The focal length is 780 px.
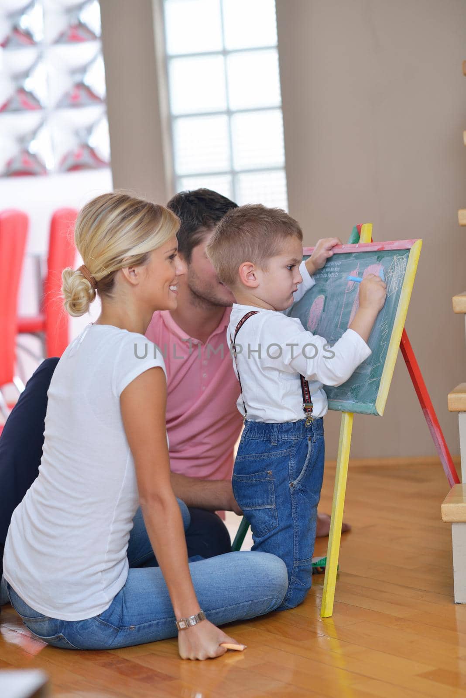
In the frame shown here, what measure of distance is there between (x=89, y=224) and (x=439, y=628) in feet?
3.45

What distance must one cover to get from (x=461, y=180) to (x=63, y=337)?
2.56m

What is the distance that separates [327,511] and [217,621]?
3.67 feet

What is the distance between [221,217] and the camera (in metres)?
2.04

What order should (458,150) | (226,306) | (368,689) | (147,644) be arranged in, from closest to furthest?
(368,689)
(147,644)
(226,306)
(458,150)

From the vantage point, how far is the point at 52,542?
144 centimetres

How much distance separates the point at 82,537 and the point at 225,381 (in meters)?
0.79

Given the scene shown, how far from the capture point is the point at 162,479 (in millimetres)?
1401

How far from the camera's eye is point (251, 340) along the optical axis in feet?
5.54

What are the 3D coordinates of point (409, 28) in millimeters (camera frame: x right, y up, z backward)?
(721, 1310, -3176)

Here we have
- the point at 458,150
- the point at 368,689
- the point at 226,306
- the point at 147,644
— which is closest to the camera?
the point at 368,689

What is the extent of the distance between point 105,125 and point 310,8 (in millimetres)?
1863

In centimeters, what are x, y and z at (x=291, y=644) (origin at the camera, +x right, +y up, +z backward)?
(11, -57, -151)

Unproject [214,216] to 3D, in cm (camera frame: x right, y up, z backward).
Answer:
(-5, 35, -203)

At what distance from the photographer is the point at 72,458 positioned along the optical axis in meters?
1.44

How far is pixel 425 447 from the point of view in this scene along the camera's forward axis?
3.27m

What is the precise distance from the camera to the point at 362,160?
10.7 ft

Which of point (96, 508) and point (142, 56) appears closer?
point (96, 508)

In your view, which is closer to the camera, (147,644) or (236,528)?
(147,644)

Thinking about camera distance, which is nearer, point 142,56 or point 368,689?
point 368,689

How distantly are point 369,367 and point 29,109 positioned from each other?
3817 mm

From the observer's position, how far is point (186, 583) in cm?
139

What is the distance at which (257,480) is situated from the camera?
1.72 meters
